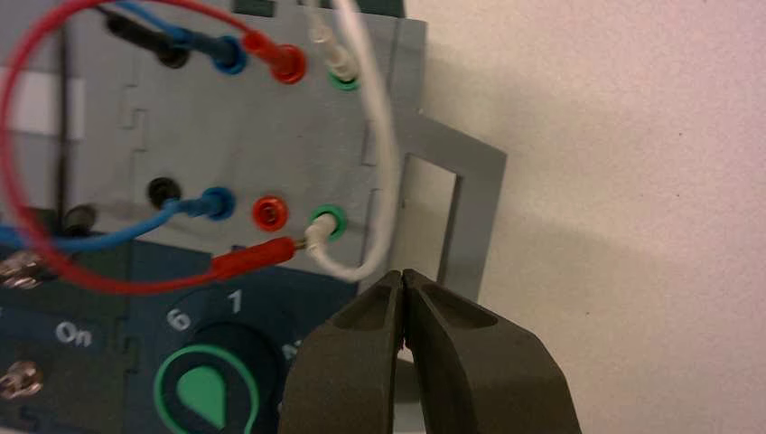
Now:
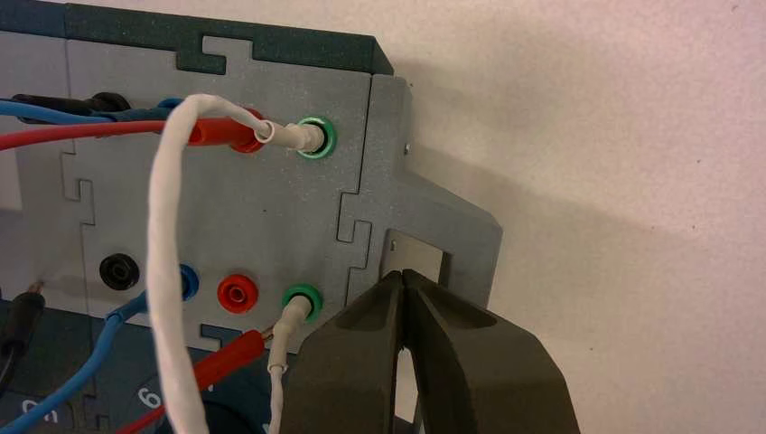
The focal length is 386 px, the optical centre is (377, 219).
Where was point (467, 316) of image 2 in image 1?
on the gripper
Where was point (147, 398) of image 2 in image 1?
[176, 320]
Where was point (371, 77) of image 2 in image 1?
[398, 20]
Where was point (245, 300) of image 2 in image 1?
[276, 219]
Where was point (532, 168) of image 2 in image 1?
[529, 128]
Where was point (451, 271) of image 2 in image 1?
[459, 192]
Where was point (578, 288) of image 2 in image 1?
[570, 238]
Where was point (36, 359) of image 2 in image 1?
[76, 281]
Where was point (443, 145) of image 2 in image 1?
[451, 106]
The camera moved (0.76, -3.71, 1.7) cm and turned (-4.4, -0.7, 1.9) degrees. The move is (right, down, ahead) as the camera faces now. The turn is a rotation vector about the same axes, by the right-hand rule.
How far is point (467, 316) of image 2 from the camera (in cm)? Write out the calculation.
In image 1: it moves with the camera, so can't triangulate
Depth ~ 9.4 cm
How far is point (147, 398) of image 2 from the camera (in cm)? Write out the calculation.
In image 1: (176, 320)
Lens distortion: small
Corrected for the turn = (176, 320) rotated by (4.4, 0.7, -1.9) degrees = (188, 295)
Parallax in y = 295 - 398 = -103 px
Pixels from centre = 295 - 219 = 76 px
Depth = (focal length * move down - pixels from centre * move ahead) / parallax = (386 * (-3.71) - 76 * 1.7) / (-103) = (-1432.06 - 129.2) / (-103) = -1561.26 / (-103) = 15.2 cm
